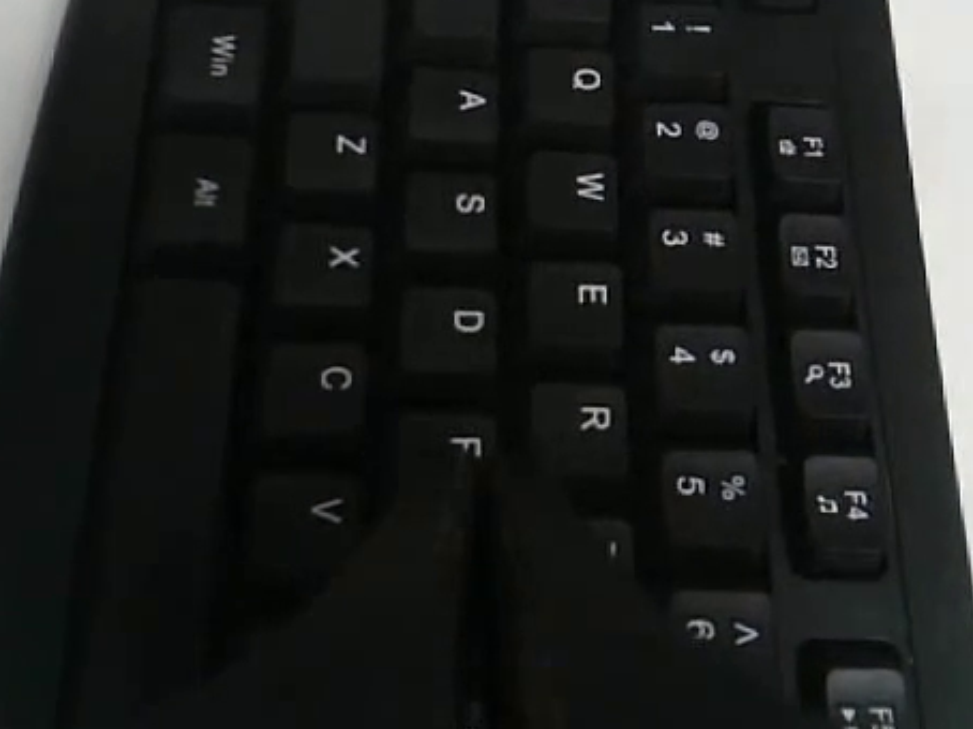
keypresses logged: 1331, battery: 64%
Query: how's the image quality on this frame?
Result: It's dim and a bit soft, with the lower middle lost in dark shadow, though most of the key labels can still be read.
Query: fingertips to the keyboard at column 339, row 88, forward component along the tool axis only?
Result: 6.8cm.
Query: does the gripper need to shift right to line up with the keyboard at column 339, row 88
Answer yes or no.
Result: No.
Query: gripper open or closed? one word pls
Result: Closed
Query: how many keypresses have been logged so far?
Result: 1331 keypresses have been logged.
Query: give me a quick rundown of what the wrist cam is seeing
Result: A black keyboard with white lettering fills most of the view, turned so its rows run up and down the image. A dark shape, probably the gripper, comes in from the bottom and covers some of the keys. Bits of a pale surface show at the upper left and along the right edge.
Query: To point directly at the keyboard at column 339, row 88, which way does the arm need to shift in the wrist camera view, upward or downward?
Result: Up.
